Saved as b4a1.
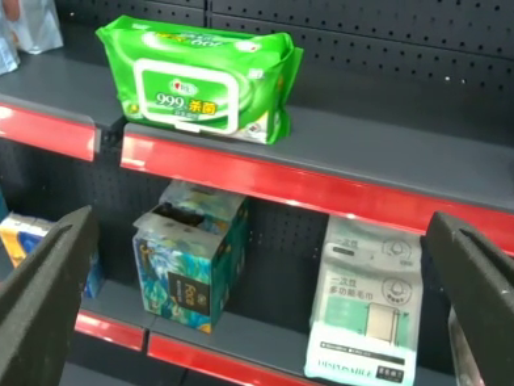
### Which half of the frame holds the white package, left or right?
left

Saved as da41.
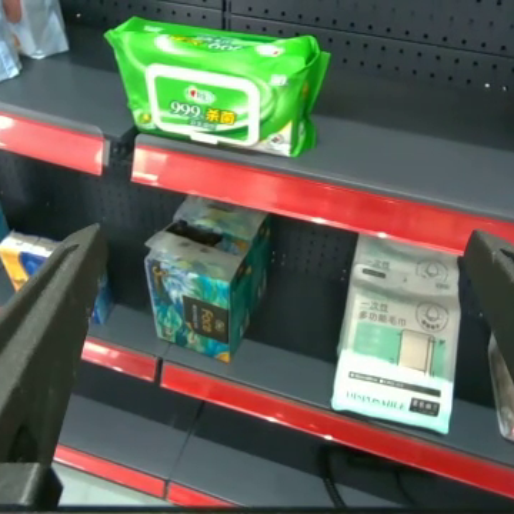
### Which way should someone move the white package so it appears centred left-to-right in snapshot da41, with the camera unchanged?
right

